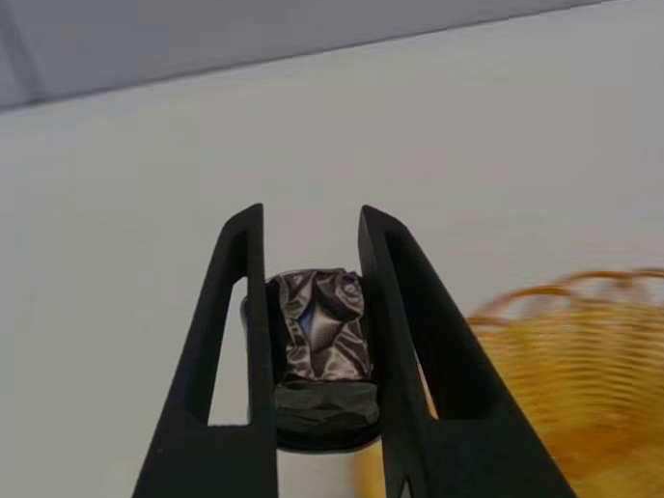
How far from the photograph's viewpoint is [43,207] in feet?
1.237

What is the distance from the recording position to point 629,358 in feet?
0.934

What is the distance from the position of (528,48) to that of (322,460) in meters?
0.343

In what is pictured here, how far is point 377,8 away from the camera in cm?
45.2

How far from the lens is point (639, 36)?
48.5 centimetres

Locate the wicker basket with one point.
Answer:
(649,422)

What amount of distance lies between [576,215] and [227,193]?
20.9cm

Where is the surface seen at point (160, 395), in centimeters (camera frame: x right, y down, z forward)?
(-8.7, 7.4, 30.5)

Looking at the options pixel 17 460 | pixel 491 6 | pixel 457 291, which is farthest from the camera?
pixel 491 6

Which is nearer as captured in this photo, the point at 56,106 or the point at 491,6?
the point at 56,106

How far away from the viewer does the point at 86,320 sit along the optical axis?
33.0cm

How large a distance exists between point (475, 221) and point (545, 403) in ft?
0.412

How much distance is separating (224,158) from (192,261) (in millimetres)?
84

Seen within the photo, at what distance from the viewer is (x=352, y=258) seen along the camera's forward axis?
0.359 meters

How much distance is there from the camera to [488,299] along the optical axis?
34.3cm

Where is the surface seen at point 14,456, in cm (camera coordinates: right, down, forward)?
(-15.3, 10.0, 28.4)

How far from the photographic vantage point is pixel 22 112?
0.431 meters

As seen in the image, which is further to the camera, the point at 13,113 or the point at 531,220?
the point at 13,113

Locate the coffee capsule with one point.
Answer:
(320, 340)
